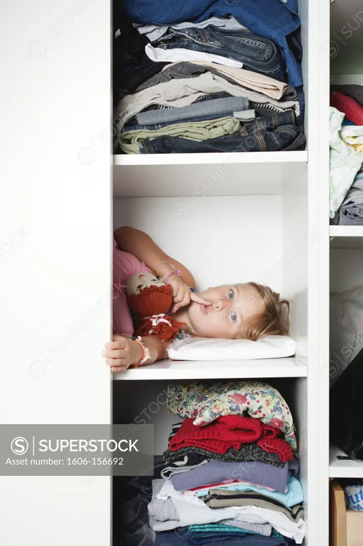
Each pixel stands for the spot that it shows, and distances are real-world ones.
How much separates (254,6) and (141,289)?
76cm

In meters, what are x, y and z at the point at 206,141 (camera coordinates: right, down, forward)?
(0.06, -0.31, 1.10)

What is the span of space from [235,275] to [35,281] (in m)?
0.69

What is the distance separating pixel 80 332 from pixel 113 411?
57cm

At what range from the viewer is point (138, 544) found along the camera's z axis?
114 cm

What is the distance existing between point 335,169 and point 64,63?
638 mm

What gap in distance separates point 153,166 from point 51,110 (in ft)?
0.84

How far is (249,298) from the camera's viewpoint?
1.35 meters

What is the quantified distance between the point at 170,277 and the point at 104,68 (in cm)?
57

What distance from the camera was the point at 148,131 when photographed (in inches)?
44.4

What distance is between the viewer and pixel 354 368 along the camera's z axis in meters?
1.08

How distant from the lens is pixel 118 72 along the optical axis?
1.16 meters

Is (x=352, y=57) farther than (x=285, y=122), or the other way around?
(x=352, y=57)

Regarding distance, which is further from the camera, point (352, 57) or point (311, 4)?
point (352, 57)

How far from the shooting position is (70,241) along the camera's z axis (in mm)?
994

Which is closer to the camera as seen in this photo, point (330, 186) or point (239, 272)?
point (330, 186)

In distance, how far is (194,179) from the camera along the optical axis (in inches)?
49.3

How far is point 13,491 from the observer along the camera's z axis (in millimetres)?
961

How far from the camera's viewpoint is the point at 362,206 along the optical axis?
1.05 meters

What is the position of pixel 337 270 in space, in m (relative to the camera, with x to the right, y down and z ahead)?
(0.50, -0.01, 1.49)

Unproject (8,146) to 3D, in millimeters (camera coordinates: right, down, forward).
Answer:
(-370, -271, 991)
